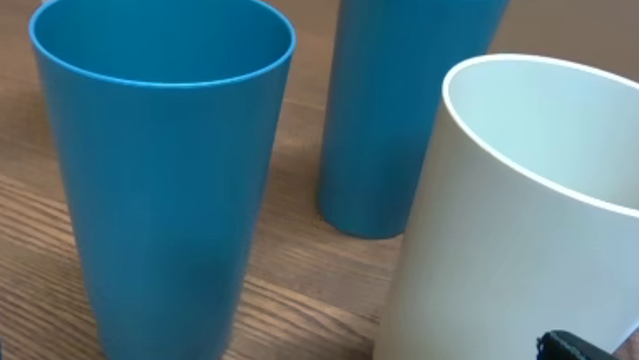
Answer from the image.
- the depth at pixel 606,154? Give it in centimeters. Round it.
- 21 centimeters.
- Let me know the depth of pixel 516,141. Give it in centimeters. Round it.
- 22 centimeters.
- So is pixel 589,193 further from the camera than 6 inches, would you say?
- Yes.
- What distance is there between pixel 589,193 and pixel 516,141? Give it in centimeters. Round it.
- 3 centimeters.
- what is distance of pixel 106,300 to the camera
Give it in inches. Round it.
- 9 inches.
